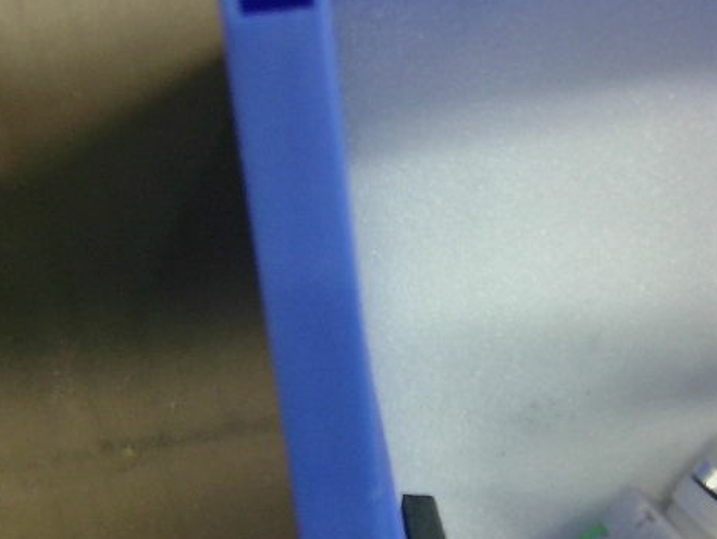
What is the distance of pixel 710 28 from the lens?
20.7 cm

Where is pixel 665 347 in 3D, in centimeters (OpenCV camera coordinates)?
(9.5, 2.4, 22.5)

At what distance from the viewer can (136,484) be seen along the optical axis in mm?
218

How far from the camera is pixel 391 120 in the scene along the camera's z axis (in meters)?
0.205

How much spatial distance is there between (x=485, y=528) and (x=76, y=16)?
0.633ft

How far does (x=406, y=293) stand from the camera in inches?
8.38

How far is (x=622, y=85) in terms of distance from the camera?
20.9 centimetres

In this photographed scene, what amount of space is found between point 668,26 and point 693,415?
0.116 meters

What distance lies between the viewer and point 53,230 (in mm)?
200

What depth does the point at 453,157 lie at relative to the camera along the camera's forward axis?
0.684 feet

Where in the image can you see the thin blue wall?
(311, 327)

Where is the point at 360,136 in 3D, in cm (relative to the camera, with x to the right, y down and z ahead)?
(0.0, -3.8, 20.5)

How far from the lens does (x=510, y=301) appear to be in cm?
21.6

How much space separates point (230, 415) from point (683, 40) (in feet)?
0.558

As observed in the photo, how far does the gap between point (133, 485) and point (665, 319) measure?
173 millimetres
